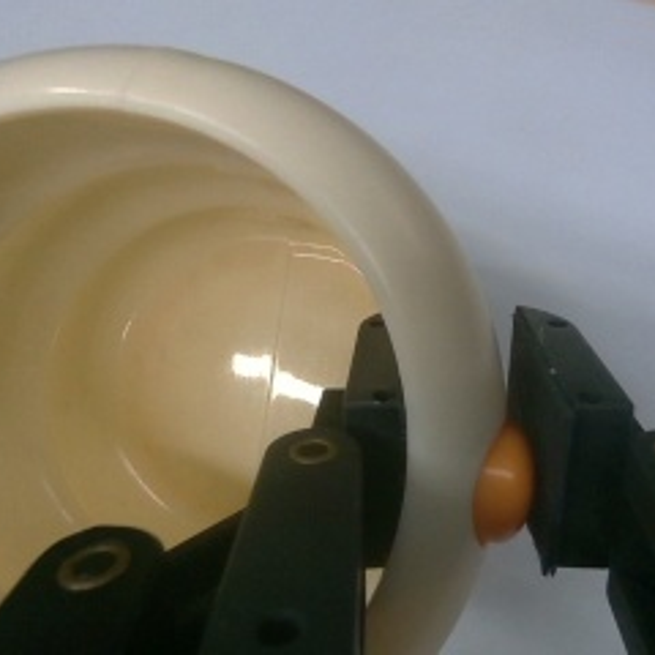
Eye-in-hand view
How long is the small orange bump physically (inches)? Leave out the unit.
0.6
Work out how far the small orange bump is from the camera's viewpoint. Answer in inches. Leave out the unit.
3.1
